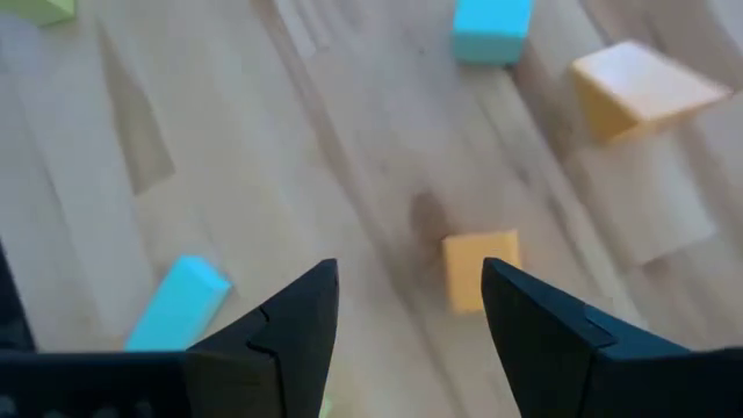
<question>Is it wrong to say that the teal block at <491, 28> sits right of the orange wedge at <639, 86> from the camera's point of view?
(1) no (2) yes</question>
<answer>2</answer>
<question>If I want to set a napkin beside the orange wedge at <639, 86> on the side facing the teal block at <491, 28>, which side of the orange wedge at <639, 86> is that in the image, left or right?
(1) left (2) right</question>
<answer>1</answer>
